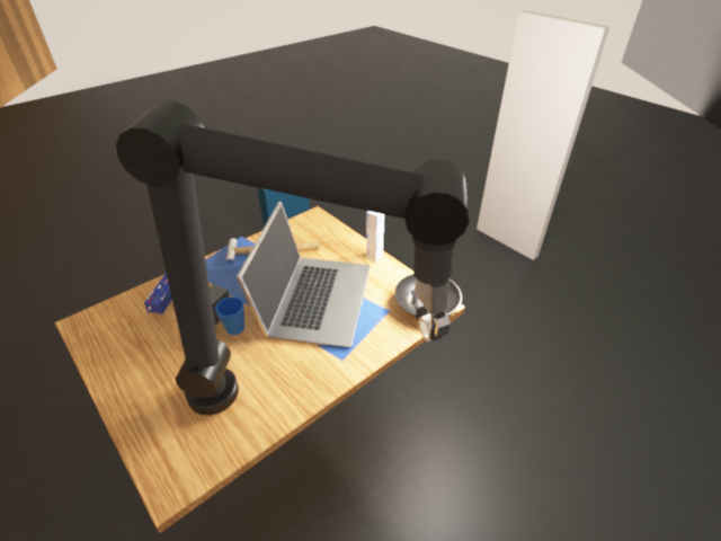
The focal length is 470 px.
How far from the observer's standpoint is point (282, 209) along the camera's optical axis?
140.5cm

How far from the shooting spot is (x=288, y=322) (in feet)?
4.280

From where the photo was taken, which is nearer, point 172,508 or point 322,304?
point 172,508

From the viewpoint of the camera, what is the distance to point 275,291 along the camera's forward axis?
1.328 m

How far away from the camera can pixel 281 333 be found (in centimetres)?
127.7

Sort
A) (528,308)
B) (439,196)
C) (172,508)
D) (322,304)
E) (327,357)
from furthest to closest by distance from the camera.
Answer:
(528,308) → (322,304) → (327,357) → (172,508) → (439,196)

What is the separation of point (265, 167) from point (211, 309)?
0.388 meters

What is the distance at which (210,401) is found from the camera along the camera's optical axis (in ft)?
3.558

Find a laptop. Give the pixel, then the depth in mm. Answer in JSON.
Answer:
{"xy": [301, 290], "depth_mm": 1409}

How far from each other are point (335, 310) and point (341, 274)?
16.0cm

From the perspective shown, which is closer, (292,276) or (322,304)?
(322,304)

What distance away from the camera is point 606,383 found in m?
1.960

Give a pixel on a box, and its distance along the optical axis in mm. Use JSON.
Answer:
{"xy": [374, 236], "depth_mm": 1464}

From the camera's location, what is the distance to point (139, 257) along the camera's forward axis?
261.1cm

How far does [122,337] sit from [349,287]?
2.139 ft

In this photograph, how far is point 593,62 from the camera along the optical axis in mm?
1911

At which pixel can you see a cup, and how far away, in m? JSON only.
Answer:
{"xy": [229, 308], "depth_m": 1.295}

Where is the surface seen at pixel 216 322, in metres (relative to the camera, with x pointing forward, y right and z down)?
(1.318, -0.407, 0.148)

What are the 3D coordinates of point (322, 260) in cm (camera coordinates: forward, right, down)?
(151.6, -12.3, -3.1)

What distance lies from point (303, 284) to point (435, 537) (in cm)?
92.4
